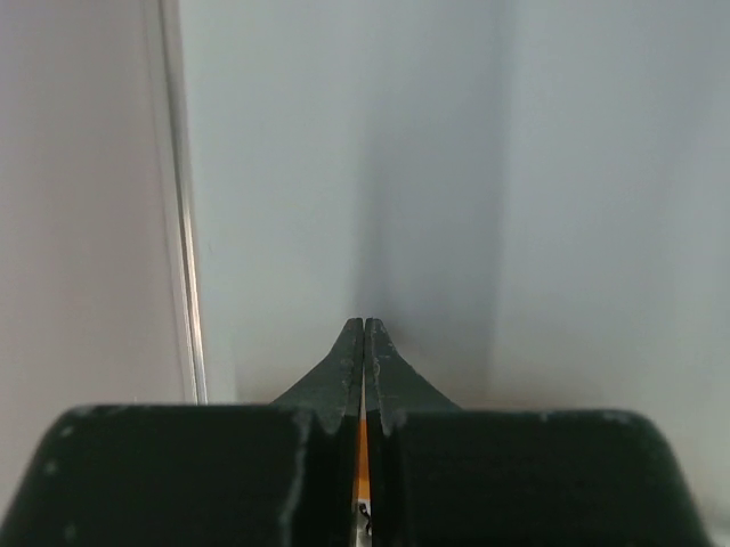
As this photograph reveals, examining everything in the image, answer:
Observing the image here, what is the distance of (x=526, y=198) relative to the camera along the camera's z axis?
0.390 feet

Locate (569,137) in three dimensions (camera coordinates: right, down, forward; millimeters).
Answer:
(50, -35, 110)

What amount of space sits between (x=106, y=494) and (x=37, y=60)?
0.22 m

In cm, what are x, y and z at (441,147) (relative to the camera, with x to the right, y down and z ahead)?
(2.1, -3.7, 12.6)

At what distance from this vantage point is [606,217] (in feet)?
0.36

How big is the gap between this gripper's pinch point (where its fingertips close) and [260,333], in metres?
0.05

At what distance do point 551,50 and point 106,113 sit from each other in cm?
19.8

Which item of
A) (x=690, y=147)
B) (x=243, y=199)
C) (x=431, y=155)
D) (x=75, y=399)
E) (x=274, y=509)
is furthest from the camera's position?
(x=75, y=399)

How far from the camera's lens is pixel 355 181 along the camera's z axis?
0.14 metres

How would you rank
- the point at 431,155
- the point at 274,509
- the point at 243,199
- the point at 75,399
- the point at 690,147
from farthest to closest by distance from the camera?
the point at 75,399
the point at 243,199
the point at 431,155
the point at 690,147
the point at 274,509

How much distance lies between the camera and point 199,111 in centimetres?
16.6

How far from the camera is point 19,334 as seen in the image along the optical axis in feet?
0.64

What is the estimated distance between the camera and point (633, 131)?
10.4 centimetres

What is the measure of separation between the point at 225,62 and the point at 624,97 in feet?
0.41

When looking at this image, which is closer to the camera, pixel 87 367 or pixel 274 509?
pixel 274 509

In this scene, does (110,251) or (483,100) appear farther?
(110,251)

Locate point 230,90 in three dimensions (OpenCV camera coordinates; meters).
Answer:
(-0.049, -0.066, 0.158)

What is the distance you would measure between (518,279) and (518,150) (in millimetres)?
35

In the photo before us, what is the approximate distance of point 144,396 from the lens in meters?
0.24

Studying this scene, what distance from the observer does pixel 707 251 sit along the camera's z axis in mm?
102

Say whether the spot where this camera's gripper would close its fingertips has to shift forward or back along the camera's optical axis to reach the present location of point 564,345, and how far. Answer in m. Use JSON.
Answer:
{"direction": "back", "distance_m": 0.025}

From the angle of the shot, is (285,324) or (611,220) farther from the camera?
(285,324)

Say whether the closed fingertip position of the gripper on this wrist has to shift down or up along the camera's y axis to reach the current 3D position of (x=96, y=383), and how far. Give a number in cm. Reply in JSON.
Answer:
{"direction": "down", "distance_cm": 3.7}

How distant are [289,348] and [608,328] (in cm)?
11.0

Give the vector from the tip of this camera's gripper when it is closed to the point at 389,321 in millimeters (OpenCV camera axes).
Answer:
(9, -3, -1)

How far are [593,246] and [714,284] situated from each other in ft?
0.09

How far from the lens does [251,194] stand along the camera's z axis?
164 mm
